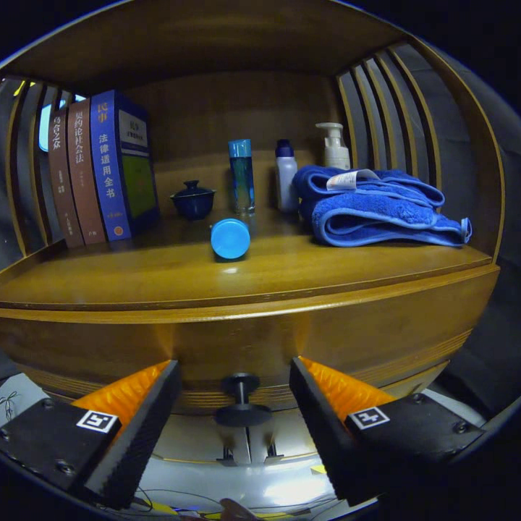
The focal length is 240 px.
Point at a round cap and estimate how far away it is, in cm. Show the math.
Position in the image: (229, 230)
Opposite edges: (210, 238), (250, 238)
Span in pixels = 250 − 210 = 40 px
Physical span ≈ 3.0 cm
Depth = focal length × physical span / span in pixels = 240 × 3.0 / 40 = 18.0 cm
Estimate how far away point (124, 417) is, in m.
0.073
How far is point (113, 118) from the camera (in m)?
0.232
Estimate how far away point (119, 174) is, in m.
0.277
